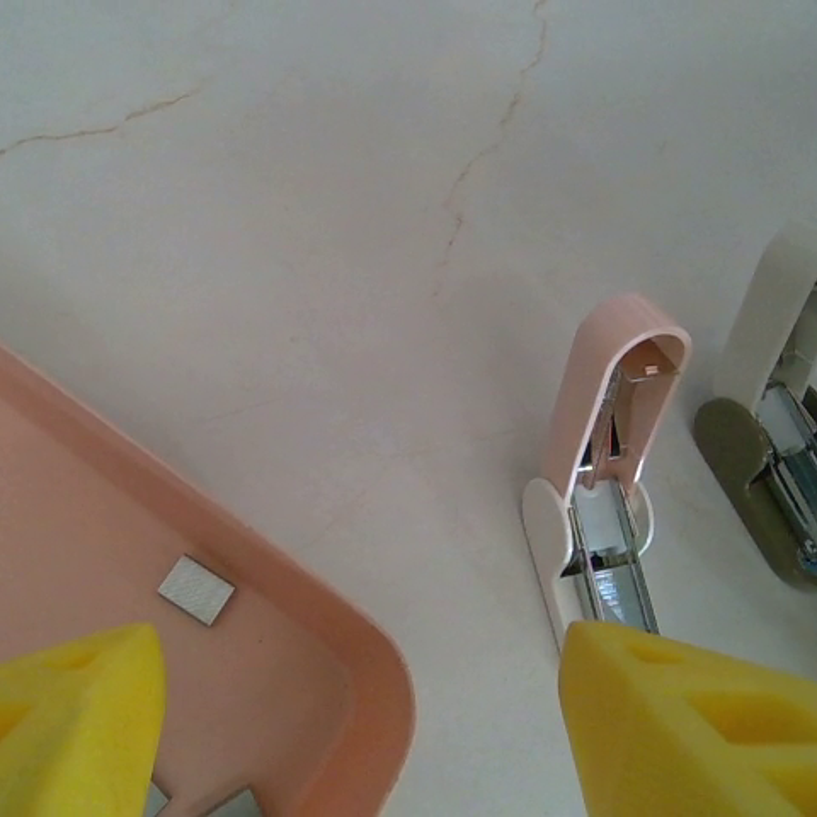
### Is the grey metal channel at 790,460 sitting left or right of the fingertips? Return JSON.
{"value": "right"}

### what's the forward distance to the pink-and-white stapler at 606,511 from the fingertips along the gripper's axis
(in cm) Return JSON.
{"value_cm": 8.4}

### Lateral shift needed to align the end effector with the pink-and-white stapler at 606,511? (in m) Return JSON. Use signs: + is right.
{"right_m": 0.068}

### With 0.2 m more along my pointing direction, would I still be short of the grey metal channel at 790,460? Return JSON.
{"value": false}

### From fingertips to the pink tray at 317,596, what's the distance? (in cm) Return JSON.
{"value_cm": 5.9}

